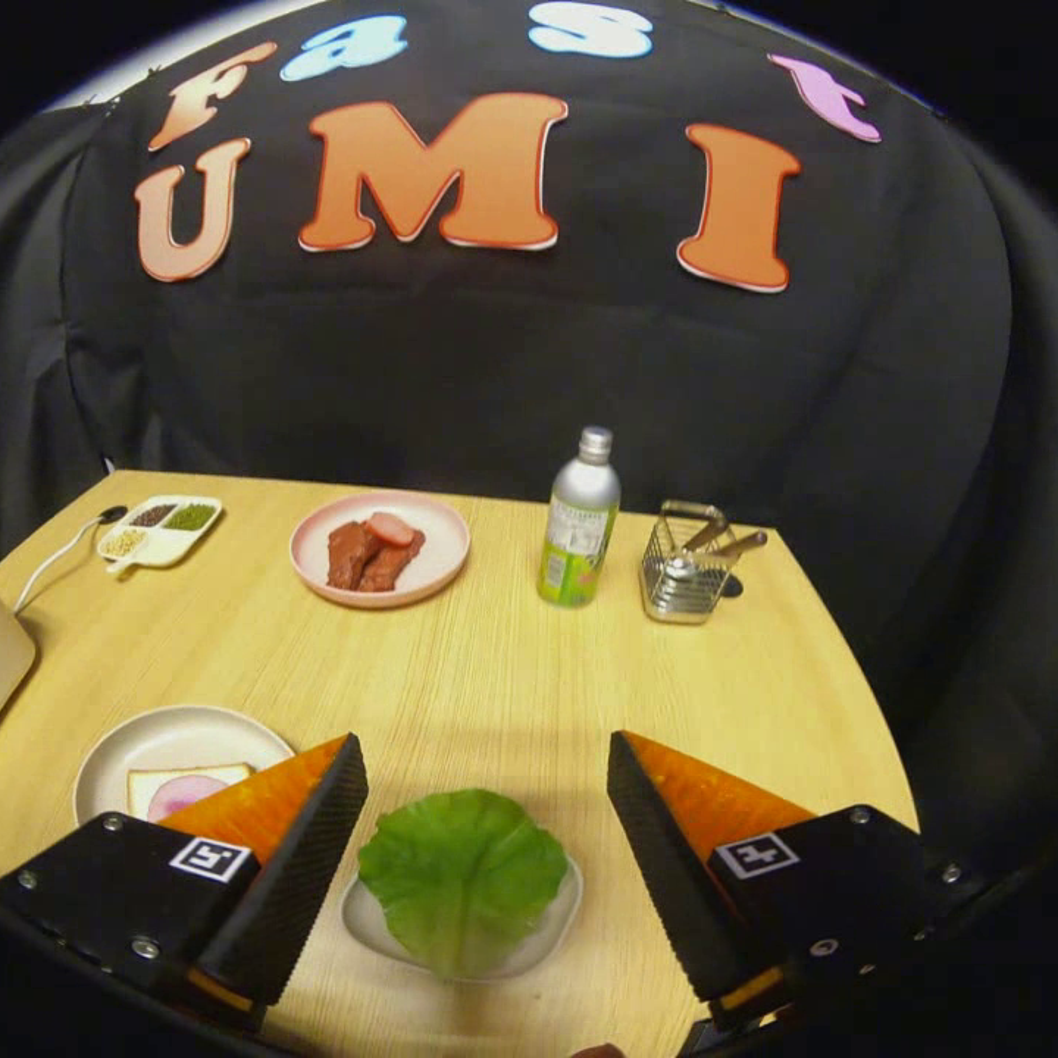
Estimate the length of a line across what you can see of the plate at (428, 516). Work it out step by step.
True size ≈ 19.9 cm
Edges: (290, 549), (468, 549)
Size in pixels = 468 - 290 = 178 px
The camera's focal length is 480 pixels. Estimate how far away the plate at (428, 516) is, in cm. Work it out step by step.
Depth = focal length · true size / size in pixels = 480 · 19.9 / 178 = 53.7 cm
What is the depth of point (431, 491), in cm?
74.3
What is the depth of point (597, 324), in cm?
53.1
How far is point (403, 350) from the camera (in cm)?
60.2
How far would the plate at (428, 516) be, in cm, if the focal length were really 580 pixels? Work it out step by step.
Depth = focal length · true size / size in pixels = 580 · 19.9 / 178 = 64.8 cm
